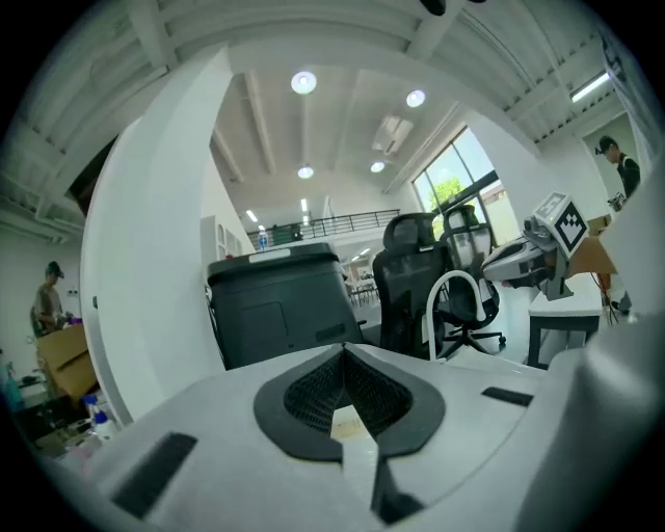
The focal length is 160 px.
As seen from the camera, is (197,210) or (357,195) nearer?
(197,210)

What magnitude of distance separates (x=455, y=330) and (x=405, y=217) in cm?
102.9

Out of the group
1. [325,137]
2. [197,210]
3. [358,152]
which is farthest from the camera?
[358,152]

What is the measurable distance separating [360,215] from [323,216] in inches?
56.86

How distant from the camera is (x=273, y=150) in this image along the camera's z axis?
4.181 m

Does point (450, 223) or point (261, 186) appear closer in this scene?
point (450, 223)

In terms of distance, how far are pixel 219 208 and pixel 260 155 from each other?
3.755 metres

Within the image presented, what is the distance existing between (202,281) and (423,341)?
3.277 ft

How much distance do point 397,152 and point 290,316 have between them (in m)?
6.756

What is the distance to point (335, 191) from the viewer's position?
5.692 metres

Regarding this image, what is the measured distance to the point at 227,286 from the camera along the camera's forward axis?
469 millimetres

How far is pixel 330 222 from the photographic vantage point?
582.7cm

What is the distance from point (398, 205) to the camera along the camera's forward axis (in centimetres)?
626.9

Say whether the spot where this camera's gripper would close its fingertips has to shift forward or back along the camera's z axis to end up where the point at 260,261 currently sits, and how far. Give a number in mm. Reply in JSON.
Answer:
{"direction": "forward", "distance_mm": 338}

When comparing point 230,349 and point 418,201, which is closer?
point 230,349

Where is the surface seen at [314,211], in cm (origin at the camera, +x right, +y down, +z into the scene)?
(-80.5, -209.6, 568.9)

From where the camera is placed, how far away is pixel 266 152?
13.561ft

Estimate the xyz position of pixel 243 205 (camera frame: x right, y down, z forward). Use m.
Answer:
(-3.306, -2.225, 4.958)

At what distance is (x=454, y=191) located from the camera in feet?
13.536

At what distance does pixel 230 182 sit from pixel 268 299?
6530 millimetres

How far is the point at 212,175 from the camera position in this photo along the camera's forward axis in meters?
1.794

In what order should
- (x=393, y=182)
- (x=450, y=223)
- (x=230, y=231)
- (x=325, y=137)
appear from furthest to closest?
(x=393, y=182), (x=325, y=137), (x=230, y=231), (x=450, y=223)

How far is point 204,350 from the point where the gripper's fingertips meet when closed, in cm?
44.7

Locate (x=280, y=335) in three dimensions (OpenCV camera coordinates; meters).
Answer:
(-0.186, 0.228, 0.484)

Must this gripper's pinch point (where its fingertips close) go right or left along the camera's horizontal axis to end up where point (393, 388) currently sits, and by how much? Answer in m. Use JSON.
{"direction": "right", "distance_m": 0.021}

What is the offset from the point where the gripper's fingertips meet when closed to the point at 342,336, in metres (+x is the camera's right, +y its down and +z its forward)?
(0.017, 0.204, 0.443)

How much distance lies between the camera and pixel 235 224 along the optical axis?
243.7 cm
